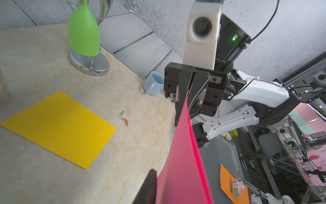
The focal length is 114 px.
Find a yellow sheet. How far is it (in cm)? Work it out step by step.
Location: (58, 127)
Edge pixels: (46, 148), (72, 98)
Size in pixels = √((72 - 46)² + (148 - 98)²) = 56 px
True size ≈ 15.2 cm
Depth = focal length · true size / size in pixels = 114 · 15.2 / 56 = 30.9 cm
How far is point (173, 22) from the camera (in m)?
0.552
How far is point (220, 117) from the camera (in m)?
0.465
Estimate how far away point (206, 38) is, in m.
0.128
